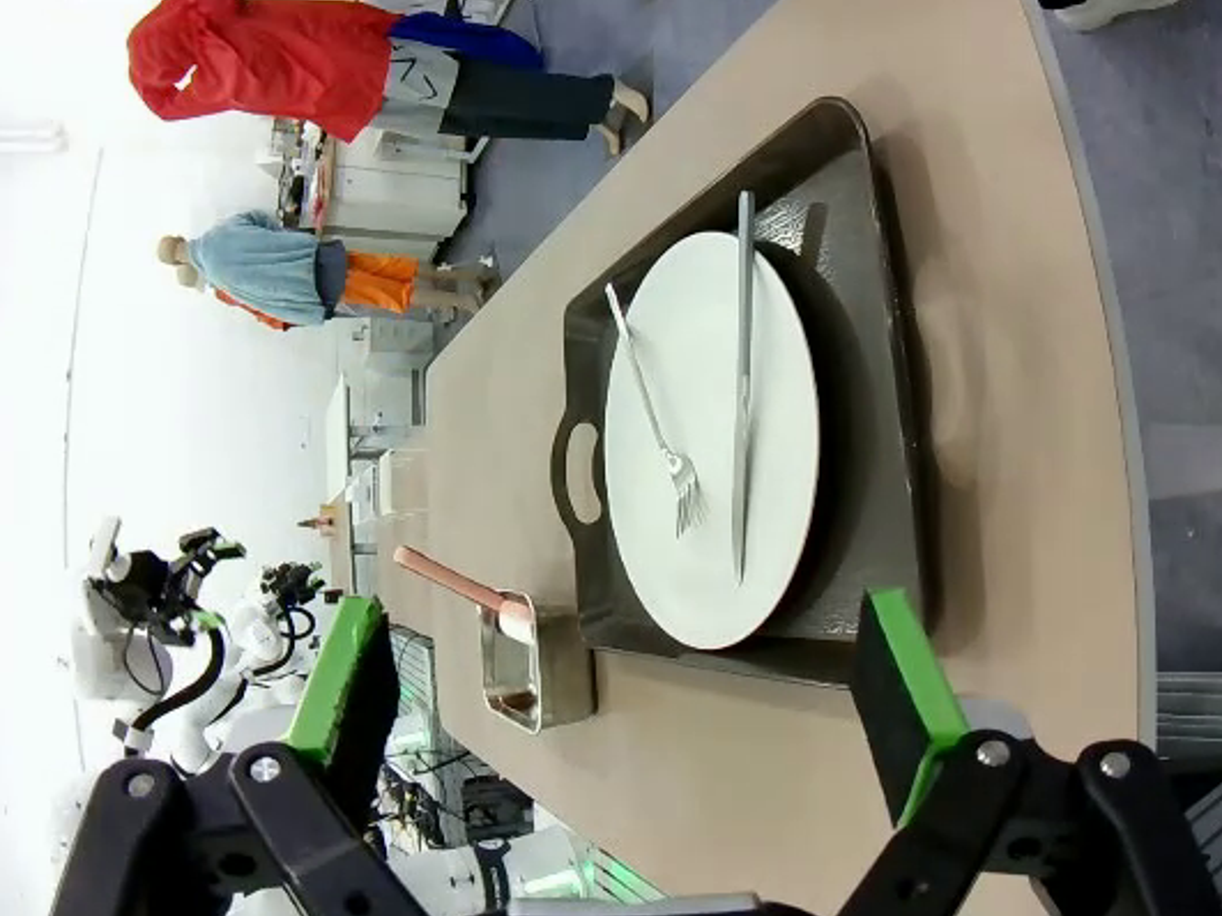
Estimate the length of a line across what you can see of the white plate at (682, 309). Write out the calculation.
Actual size ≈ 25.5 cm
Edge pixels: (711, 233), (711, 647)
Apparent size = 647 - 233 = 414 px
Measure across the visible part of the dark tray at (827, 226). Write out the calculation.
Actual size ≈ 29.0 cm
Edge pixels: (705, 191), (759, 676)
Apparent size = √((759 - 705)² + (676 - 191)²) = 488 px
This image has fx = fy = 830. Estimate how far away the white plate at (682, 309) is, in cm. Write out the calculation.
Depth = focal length × actual size / apparent size = 830 × 25.5 / 414 = 51.1 cm
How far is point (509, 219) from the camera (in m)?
3.574
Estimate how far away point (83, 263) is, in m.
4.213
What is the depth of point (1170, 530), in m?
1.021
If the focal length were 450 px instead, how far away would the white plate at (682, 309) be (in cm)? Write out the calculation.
Depth = focal length × actual size / apparent size = 450 × 25.5 / 414 = 27.7 cm
